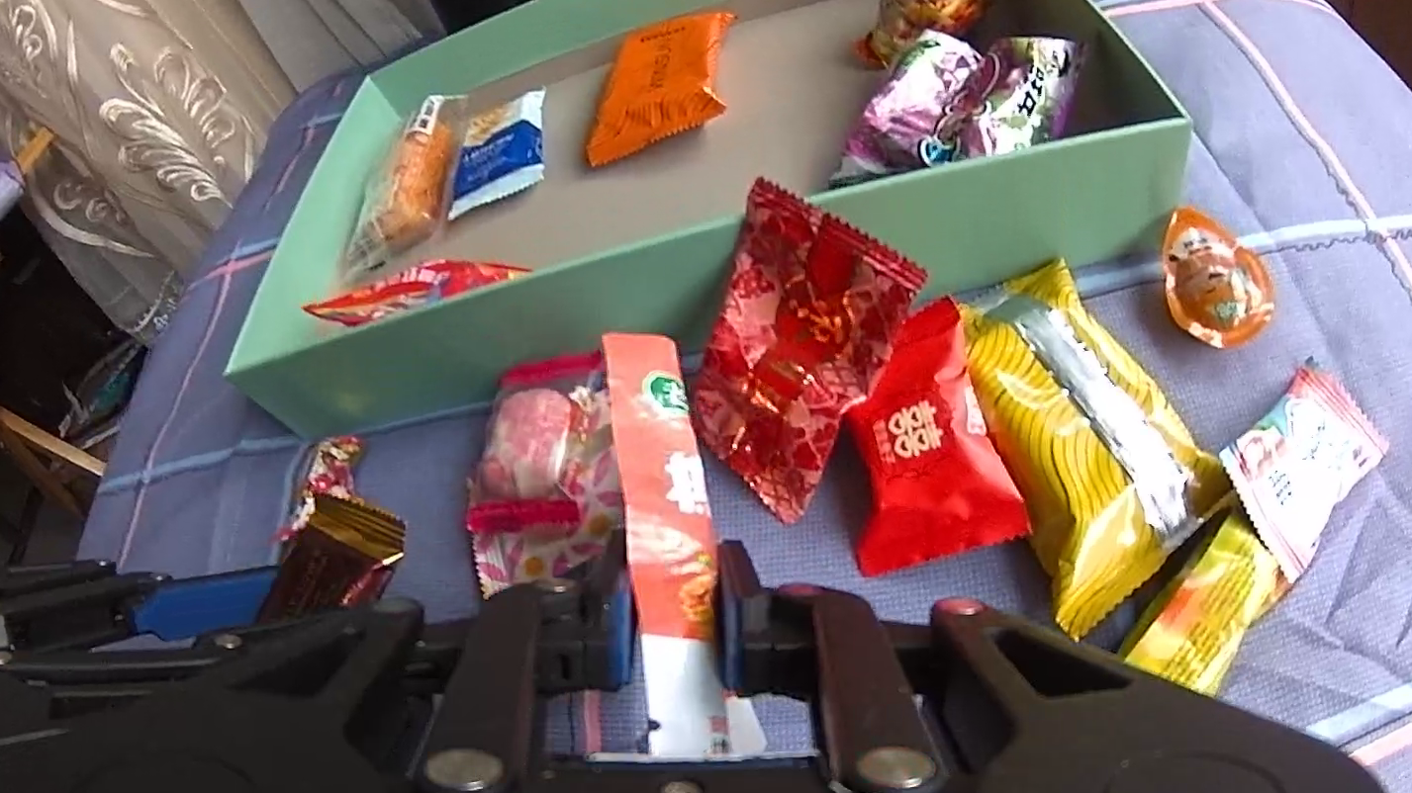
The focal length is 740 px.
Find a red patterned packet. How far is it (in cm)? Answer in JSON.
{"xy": [799, 337], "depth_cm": 20.3}
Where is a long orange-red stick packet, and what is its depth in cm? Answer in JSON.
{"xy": [665, 503], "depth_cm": 13.4}
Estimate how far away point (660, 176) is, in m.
0.32
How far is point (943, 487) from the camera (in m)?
0.18
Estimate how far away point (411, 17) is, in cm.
56.3
